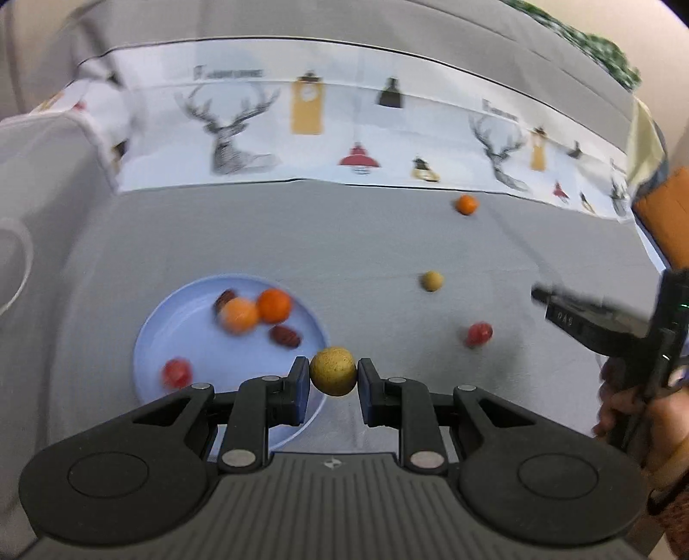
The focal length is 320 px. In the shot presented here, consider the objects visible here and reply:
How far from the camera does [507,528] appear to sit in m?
0.038

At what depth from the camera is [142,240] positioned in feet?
1.273

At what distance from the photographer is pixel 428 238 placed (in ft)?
1.604

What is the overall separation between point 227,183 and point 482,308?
44.2 centimetres

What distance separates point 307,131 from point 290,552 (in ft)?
2.039

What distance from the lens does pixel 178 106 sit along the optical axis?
1.527ft

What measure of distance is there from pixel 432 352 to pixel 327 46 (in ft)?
1.834

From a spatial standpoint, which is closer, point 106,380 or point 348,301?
point 106,380

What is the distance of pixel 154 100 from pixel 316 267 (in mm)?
433

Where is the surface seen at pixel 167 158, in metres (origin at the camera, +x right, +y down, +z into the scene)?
(-0.302, -0.234, 0.488)

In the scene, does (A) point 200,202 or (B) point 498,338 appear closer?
(B) point 498,338

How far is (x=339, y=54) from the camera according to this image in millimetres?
493

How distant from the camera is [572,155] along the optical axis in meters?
0.692

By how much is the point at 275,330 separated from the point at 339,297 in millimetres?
94

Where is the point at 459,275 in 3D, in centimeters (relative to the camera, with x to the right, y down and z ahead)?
(18.3, -1.7, 44.9)

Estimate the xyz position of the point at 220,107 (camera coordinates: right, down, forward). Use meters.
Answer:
(-0.213, -0.334, 0.501)

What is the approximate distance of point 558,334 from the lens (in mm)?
404

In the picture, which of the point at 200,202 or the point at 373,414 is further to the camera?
the point at 200,202

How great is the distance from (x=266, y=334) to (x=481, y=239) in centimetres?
39.8

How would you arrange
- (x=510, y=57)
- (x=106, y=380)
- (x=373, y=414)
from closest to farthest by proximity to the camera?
(x=373, y=414)
(x=106, y=380)
(x=510, y=57)

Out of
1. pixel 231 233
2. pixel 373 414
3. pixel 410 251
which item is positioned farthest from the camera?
pixel 410 251

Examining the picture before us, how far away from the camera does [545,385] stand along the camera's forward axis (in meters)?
0.345

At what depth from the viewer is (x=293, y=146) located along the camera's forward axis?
0.554 metres
